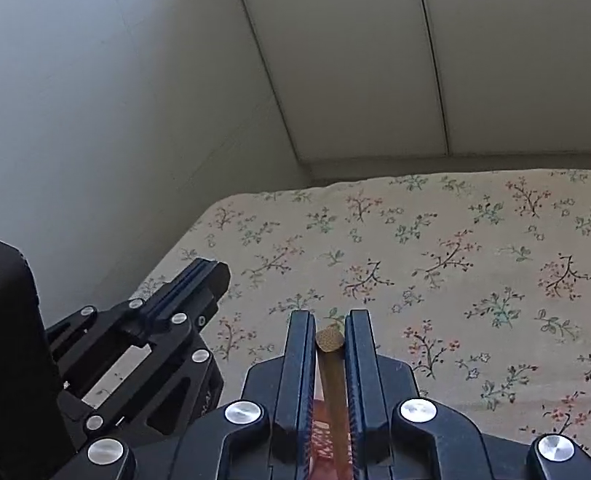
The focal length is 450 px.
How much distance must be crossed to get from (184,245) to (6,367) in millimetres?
517

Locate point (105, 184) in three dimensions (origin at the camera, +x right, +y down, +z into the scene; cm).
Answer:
(-29.9, -8.3, 65.6)

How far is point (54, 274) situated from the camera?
579 mm

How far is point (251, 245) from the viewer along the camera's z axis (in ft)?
1.862

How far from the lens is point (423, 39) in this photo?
2.724 ft

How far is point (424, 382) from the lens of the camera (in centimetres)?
35.6

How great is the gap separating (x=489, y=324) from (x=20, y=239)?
575 mm

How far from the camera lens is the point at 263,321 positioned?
46.6 cm

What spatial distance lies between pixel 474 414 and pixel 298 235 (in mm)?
308

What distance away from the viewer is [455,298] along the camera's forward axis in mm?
405

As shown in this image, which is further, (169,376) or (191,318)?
(191,318)

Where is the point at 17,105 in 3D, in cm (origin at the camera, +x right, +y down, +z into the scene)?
(-38.1, -17.3, 50.2)

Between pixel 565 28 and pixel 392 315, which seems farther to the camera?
pixel 565 28

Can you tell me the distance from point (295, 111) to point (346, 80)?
167 mm

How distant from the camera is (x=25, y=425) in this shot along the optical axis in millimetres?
97

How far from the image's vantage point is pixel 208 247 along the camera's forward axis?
587 millimetres

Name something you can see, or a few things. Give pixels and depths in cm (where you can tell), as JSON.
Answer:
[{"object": "floral tablecloth", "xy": [527, 272], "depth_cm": 39.4}, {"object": "wooden stick", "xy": [332, 374]}]

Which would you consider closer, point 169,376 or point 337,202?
point 169,376
